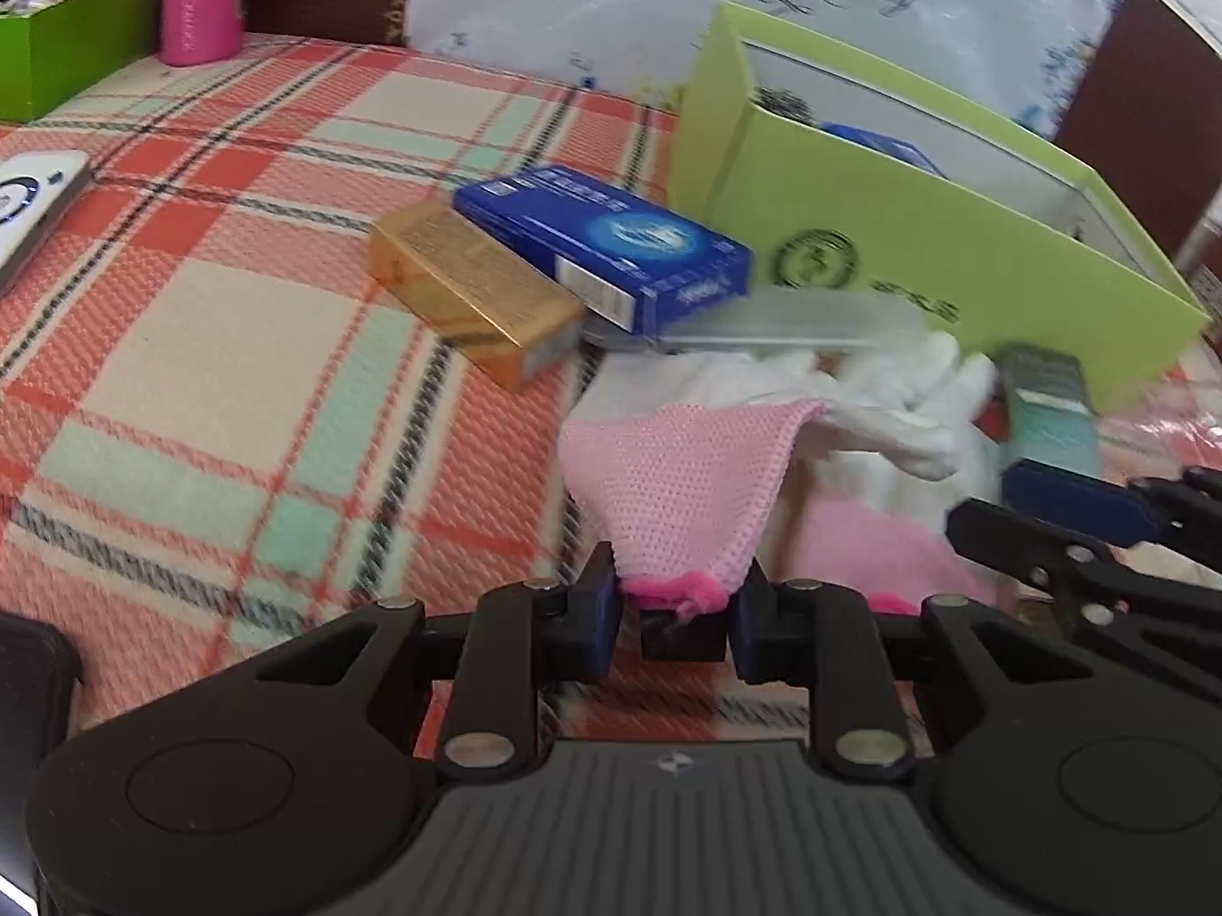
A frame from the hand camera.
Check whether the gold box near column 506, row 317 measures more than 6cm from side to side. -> no
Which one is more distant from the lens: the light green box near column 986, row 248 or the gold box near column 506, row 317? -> light green box
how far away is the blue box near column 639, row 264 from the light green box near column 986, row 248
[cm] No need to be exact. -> 14
